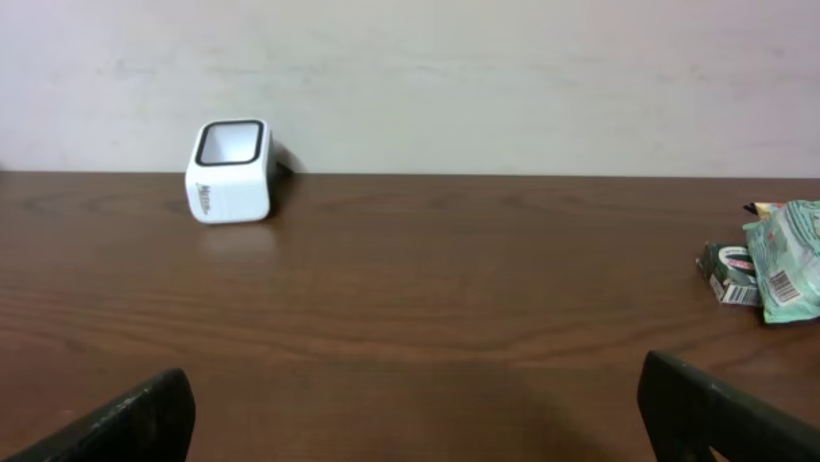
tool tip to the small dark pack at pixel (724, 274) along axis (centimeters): 26.2
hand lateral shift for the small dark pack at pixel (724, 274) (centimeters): right 27.6
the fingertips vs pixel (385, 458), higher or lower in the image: higher
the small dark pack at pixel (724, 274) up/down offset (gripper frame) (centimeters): down 11.2
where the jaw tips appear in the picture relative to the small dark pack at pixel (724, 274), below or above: below
